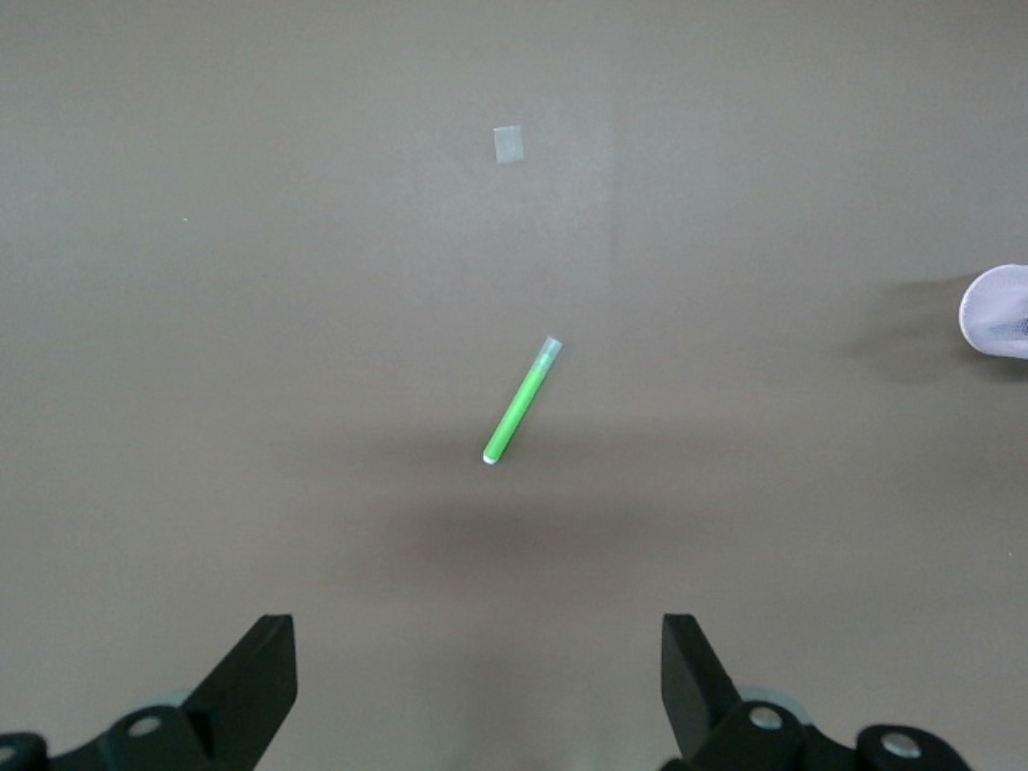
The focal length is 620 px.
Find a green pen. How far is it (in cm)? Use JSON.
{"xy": [519, 405], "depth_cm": 58.1}
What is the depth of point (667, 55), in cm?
52.6
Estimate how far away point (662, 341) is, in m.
0.573
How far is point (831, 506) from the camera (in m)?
0.598
